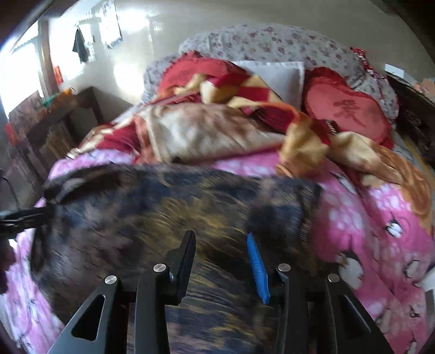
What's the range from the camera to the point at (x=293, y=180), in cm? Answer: 17.4 cm
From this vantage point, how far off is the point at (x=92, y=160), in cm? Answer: 27.9 cm
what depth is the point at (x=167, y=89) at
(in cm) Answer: 46.4 cm
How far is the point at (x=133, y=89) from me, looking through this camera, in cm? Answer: 106.7 cm
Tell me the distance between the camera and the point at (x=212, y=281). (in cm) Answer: 11.2 cm
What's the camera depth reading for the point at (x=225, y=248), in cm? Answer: 13.3 cm
